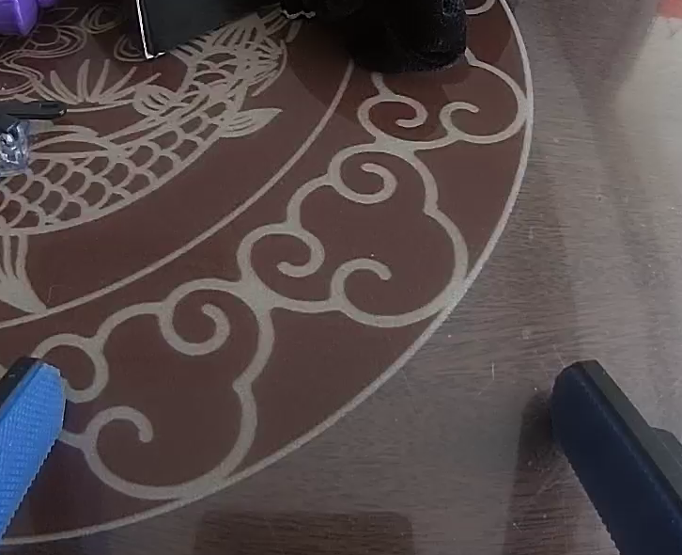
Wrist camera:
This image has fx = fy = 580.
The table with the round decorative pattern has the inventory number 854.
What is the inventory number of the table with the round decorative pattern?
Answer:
The table's inventory number is 854.
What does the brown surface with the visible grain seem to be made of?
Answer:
It seems to be made of wood or a wood-look material.
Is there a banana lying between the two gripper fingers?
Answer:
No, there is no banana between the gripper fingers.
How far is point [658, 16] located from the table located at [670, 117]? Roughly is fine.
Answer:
roughly 7 centimetres
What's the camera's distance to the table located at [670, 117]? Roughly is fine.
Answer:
roughly 18 centimetres
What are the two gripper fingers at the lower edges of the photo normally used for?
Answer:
Gripping and picking things up
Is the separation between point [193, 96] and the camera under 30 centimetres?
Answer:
yes
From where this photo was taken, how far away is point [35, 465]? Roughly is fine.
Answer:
roughly 10 centimetres
